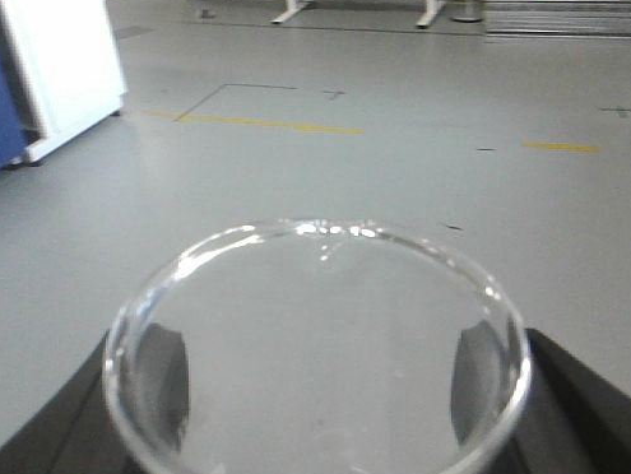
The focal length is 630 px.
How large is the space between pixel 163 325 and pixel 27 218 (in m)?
2.419

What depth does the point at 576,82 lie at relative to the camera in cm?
309.3

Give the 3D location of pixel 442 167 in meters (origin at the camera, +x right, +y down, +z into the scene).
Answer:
(0.492, -0.269, 2.418)

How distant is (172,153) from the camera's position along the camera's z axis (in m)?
2.690

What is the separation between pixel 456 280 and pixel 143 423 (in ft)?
0.183

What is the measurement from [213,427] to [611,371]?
1.567 meters

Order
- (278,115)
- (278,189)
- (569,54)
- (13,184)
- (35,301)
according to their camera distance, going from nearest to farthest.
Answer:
(35,301) → (278,189) → (13,184) → (278,115) → (569,54)

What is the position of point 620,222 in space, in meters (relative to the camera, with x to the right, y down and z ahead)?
(0.981, -0.048, 2.033)

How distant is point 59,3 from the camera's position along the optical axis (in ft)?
8.620

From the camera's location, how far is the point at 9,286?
1.958m

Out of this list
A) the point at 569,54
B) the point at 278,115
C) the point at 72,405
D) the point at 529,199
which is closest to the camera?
the point at 72,405

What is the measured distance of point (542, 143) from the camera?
254.6 centimetres

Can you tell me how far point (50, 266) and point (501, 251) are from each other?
1.414 meters

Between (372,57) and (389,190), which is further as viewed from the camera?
(372,57)

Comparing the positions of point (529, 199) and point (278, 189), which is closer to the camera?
point (529, 199)

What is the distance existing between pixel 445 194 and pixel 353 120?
78.2cm

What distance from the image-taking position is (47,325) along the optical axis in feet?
5.844

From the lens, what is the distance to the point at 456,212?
2.145m

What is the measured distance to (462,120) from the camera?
2790mm

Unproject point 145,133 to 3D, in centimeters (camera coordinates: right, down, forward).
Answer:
(-78.0, -47.9, 289.7)

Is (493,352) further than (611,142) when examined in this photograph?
No

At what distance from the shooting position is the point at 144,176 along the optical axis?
8.276 ft

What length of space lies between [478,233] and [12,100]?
1952mm
